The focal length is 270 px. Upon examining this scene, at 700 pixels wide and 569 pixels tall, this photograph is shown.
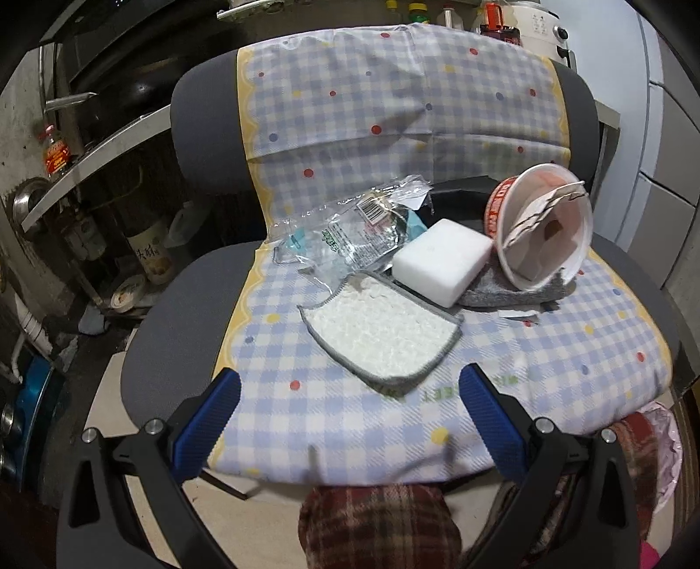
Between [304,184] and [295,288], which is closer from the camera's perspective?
[295,288]

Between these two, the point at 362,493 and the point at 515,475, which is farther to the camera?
the point at 362,493

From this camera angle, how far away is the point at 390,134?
35.4cm

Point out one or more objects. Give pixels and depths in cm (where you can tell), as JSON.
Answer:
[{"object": "grey rag", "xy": [512, 296], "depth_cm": 23.9}, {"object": "clear plastic wrapper", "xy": [350, 232]}, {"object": "pink bin bag", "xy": [665, 455]}, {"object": "tipped noodle cup", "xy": [543, 228]}, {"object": "checked cloth", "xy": [394, 420], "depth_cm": 19.4}, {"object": "white foam block", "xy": [442, 261], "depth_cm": 24.5}]

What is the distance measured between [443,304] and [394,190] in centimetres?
16.1

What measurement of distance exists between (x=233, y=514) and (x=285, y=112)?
2.883 ft

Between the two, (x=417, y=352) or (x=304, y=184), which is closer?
(x=417, y=352)

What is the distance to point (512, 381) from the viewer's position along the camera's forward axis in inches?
7.72

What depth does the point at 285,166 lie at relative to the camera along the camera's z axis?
0.39 meters

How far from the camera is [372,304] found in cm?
27.9

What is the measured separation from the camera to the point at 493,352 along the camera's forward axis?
216 millimetres

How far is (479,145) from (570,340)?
0.32 m

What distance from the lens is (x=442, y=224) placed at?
286 millimetres

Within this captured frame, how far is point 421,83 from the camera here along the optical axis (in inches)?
11.79

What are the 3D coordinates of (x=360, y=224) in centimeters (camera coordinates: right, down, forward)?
(1.4, -8.2, 30.8)

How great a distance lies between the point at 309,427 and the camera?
0.20 meters

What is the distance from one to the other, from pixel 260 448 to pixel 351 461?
7.5 centimetres

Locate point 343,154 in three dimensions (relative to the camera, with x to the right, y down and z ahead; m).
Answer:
(-0.009, -0.219, 0.381)
